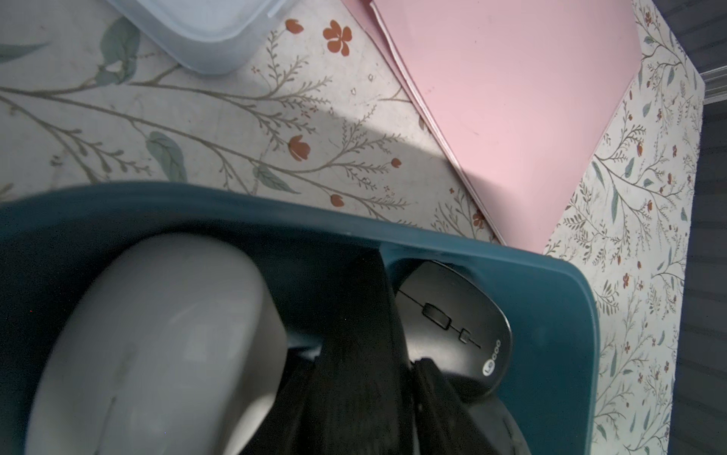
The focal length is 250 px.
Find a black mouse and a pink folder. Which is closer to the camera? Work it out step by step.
Black mouse: pixel (455, 324), depth: about 13.7 cm
Pink folder: pixel (516, 73), depth: about 18.3 cm
Compare the depths: 13.7 < 18.3
Closer: black mouse
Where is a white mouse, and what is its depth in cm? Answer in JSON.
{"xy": [163, 373], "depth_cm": 6.4}
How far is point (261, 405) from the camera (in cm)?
8.7
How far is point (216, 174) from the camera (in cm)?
11.2
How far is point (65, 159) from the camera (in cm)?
9.1
